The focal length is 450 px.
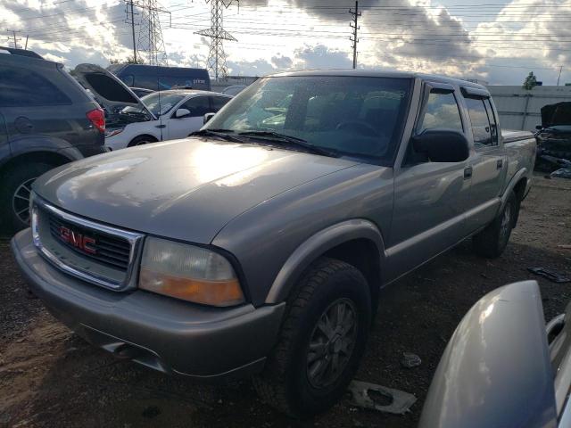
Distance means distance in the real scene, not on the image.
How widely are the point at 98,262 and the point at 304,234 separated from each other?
96 centimetres

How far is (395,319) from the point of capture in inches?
139

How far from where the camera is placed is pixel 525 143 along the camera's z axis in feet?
17.2

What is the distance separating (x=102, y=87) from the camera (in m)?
7.56

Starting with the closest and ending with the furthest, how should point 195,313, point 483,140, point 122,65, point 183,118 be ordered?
point 195,313 → point 483,140 → point 183,118 → point 122,65

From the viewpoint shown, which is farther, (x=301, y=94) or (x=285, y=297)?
(x=301, y=94)

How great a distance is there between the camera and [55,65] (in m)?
4.88

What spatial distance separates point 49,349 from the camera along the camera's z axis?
9.43 feet

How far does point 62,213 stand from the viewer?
224cm

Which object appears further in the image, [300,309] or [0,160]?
[0,160]

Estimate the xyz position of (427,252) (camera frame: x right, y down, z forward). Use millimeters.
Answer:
(1019, 278, 3219)

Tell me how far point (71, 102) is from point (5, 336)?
9.12ft

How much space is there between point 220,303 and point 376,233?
3.49ft

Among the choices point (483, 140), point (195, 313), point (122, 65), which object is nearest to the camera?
point (195, 313)

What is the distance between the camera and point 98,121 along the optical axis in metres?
5.00

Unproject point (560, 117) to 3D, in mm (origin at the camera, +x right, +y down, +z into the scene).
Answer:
(9749, -3429, 15922)

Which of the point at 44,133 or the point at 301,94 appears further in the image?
the point at 44,133

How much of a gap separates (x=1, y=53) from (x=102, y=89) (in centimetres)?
310

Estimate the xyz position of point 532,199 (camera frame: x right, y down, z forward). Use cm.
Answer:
(497, -30, 905)

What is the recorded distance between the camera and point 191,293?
1.83m

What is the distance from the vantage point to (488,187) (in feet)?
13.5

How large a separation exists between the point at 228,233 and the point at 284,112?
63.0 inches

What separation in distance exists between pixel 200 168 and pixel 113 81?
5.84 metres
